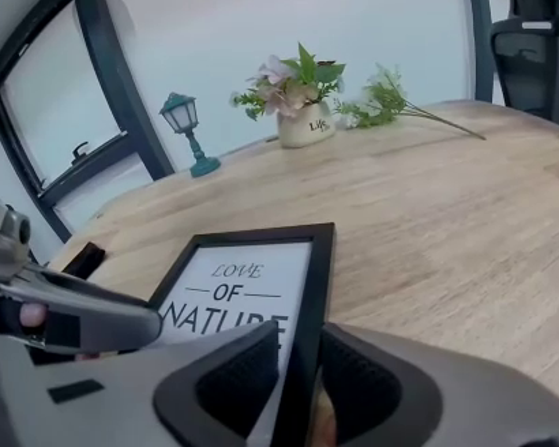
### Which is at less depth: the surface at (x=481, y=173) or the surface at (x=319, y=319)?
The surface at (x=319, y=319)

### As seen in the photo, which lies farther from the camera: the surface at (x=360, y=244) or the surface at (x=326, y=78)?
The surface at (x=326, y=78)

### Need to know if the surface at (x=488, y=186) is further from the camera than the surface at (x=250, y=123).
Nope

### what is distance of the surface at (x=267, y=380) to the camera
Roughly 9.6 cm

